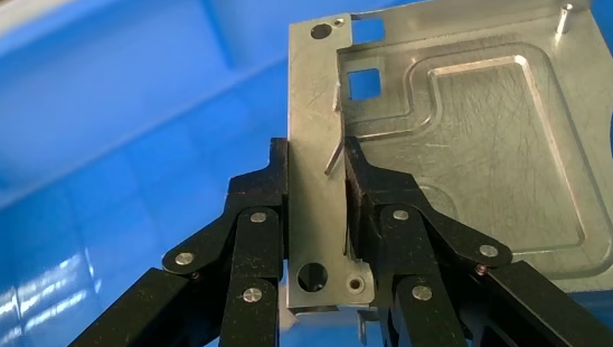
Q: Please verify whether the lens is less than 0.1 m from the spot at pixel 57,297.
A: no
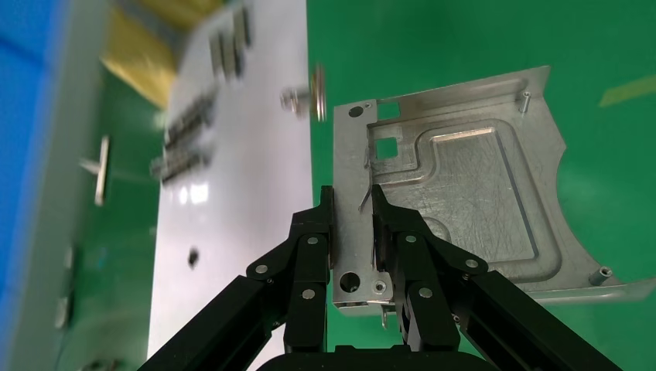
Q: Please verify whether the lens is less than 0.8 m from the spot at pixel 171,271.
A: yes
